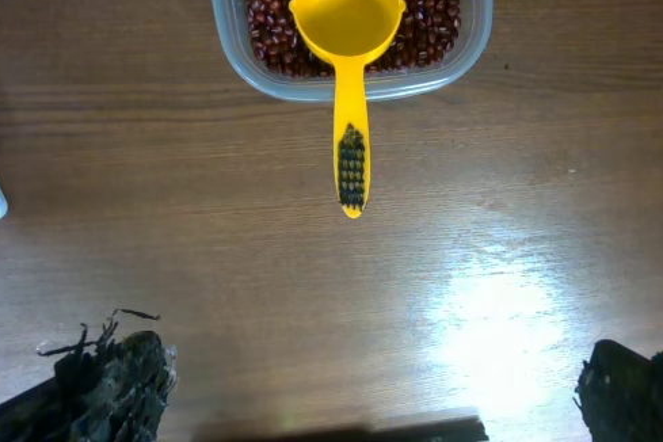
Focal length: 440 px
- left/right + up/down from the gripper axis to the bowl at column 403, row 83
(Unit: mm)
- Right: 13 millimetres, up: 23 millimetres.
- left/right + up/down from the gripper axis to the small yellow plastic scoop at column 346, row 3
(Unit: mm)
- Left: 23 millimetres, up: 68 millimetres.
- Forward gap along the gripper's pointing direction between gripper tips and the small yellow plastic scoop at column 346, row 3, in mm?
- 229 millimetres.
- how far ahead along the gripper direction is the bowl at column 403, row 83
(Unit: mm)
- 201 millimetres.
